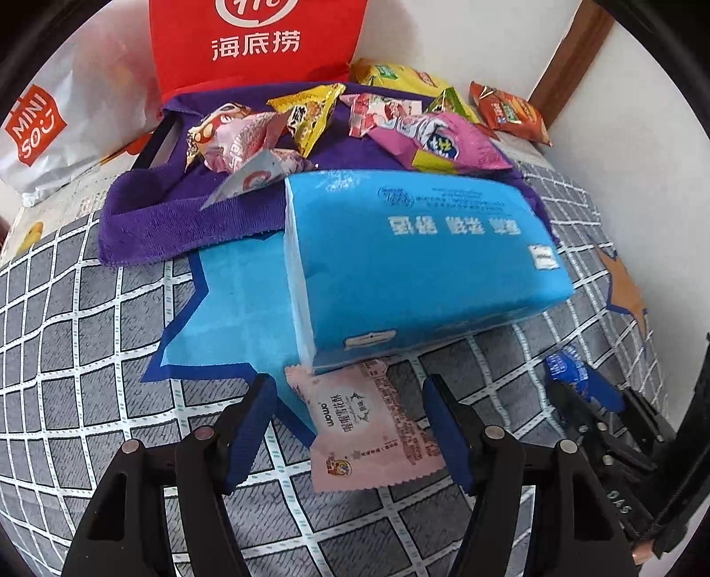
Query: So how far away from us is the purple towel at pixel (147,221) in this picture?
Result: Roughly 116 millimeters.
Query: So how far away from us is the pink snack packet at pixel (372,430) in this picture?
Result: Roughly 99 millimeters.
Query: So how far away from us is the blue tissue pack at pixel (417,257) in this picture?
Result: Roughly 103 millimeters.
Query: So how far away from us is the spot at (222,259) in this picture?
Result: Roughly 151 millimeters.
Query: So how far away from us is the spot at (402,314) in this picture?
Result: Roughly 95 millimeters.
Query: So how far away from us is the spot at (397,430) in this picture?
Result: Roughly 100 millimeters.
